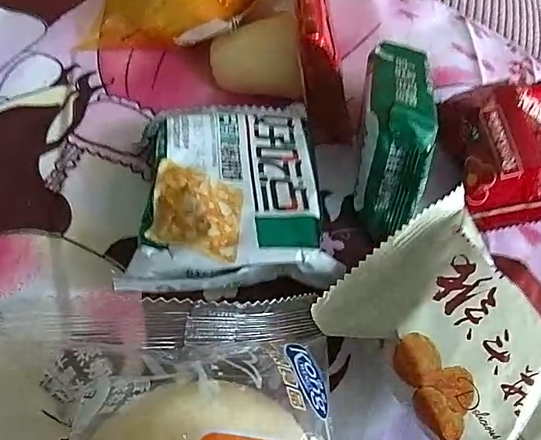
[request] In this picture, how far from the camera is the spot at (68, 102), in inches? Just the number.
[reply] 6.8
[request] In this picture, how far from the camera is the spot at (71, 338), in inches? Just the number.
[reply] 5.3
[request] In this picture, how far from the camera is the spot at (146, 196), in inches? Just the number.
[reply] 6.5
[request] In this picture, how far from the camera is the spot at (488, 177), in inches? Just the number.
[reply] 7.0
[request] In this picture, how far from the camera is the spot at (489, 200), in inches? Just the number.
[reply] 7.2
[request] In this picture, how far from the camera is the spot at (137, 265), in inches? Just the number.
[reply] 5.2
